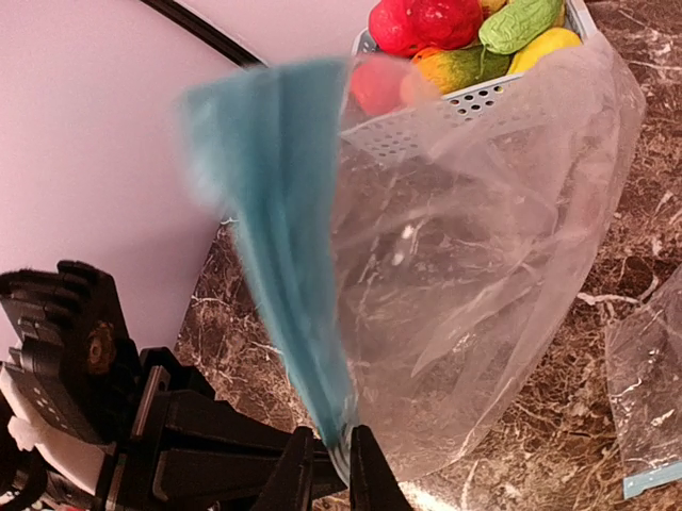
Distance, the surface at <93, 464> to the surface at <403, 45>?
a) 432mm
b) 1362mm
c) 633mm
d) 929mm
a
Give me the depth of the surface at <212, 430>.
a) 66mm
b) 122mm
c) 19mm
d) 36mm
b
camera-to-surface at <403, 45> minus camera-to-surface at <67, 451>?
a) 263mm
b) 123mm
a
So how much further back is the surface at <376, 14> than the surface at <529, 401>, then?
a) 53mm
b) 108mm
b
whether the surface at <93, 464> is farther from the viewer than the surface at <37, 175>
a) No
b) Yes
a
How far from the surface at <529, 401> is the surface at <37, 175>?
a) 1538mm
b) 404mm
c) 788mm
c
